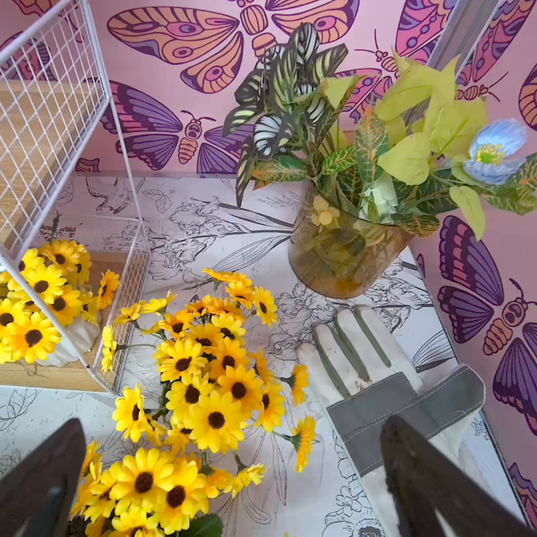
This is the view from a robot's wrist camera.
<question>How far forward must the end effector still travel before its fingertips draw level with the grey-and-white work glove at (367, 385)?
A) 29.8in B) 8.4in C) 15.8in</question>
<answer>B</answer>
<question>What is the depth gap between the gripper fingertips and the amber vase, along the approach direction only?
A) 11.5in B) 7.4in</question>
<answer>A</answer>
<question>how much left or right till im lined up with the grey-and-white work glove
A) 6.6in to the right B) 6.6in to the left</question>
<answer>A</answer>
<question>how far left or right do the fingers have to go to be in line with the amber vase
A) 5.3in to the right B) 5.3in to the left</question>
<answer>A</answer>
